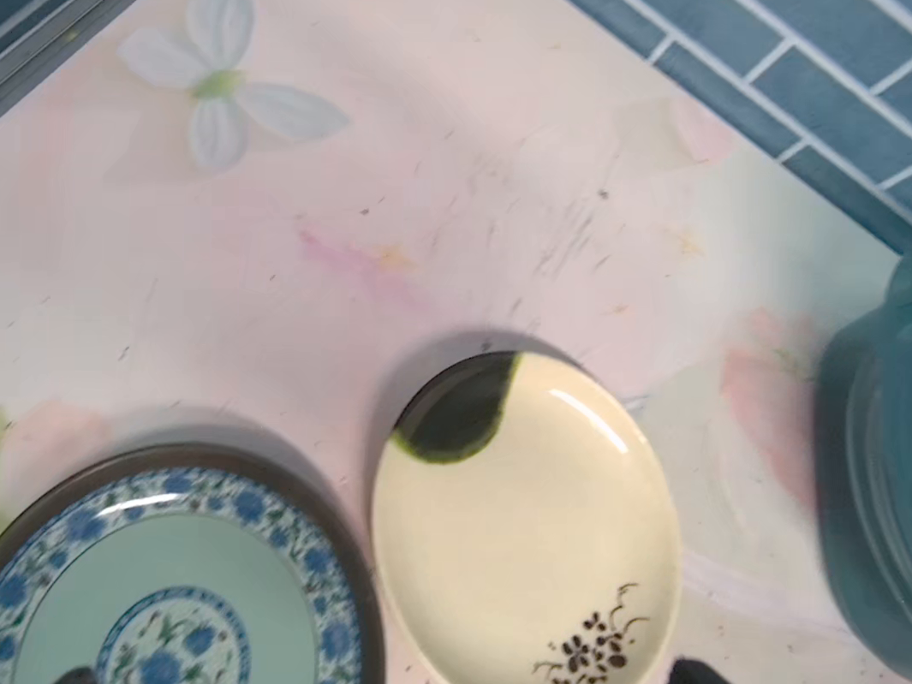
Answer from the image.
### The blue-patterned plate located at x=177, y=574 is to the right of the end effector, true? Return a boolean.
False

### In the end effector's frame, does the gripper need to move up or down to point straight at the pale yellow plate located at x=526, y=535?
Down.

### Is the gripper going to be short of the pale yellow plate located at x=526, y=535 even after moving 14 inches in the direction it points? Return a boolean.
False

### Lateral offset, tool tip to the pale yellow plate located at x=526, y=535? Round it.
Right by 3 inches.

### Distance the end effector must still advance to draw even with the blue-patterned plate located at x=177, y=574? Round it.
4 inches.

